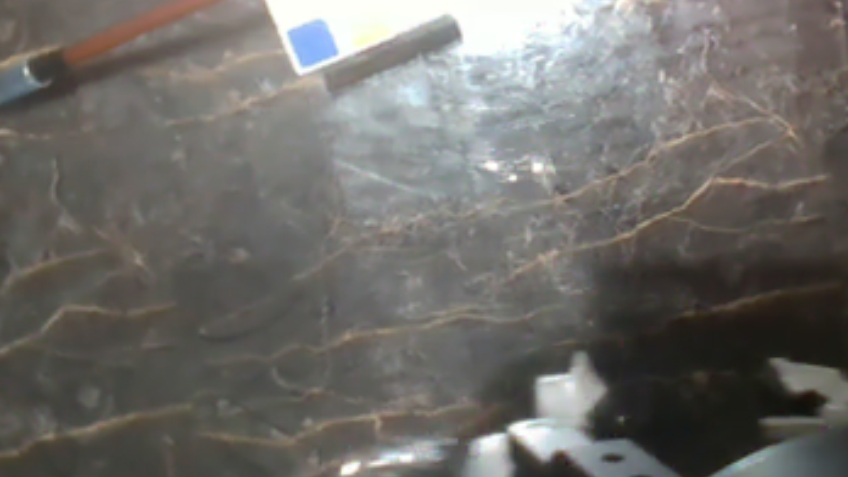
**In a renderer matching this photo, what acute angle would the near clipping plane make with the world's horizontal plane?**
10°

